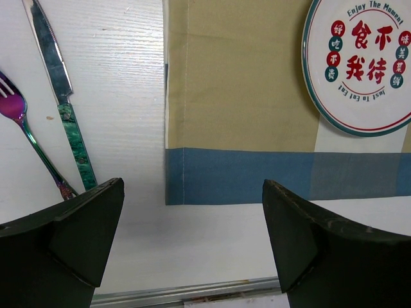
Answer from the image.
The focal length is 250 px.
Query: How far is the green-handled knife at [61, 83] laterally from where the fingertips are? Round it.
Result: 0.13 m left
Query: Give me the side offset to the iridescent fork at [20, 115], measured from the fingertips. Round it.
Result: 0.17 m left
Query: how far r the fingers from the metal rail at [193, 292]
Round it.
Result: approximately 0.23 m
